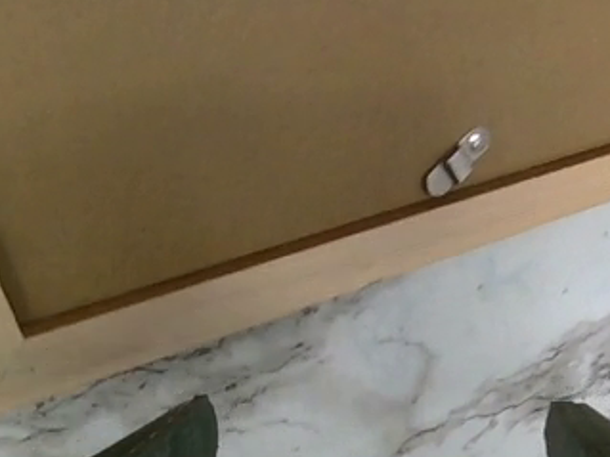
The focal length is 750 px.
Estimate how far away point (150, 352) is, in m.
0.169
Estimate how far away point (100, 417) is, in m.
0.191
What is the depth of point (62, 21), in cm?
14.2
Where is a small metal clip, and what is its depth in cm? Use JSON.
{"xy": [454, 169], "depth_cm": 19.6}
